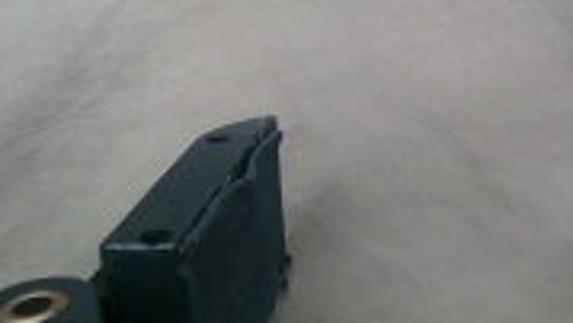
What's the camera depth reading for the surface at (x=219, y=215) (cm)? Roughly is fine. Digits only.
8
Verify: the surface at (x=161, y=212) has smaller depth from the camera than the surface at (x=376, y=4). Answer yes or no.
yes
From where this photo was taken, how far away is the surface at (x=84, y=55) (cm)? Roughly is fine. Digits only.
14
How far do you reckon the surface at (x=84, y=55) is from the surface at (x=219, y=215) (cm)? Roughly is fine. Digits only.
7
Does the surface at (x=379, y=222) lie farther from the camera than the surface at (x=190, y=286)? Answer yes or no.
yes
what is distance of the surface at (x=72, y=84) to the camera
Report lengths in cm. Roughly is fine. Digits only.
14
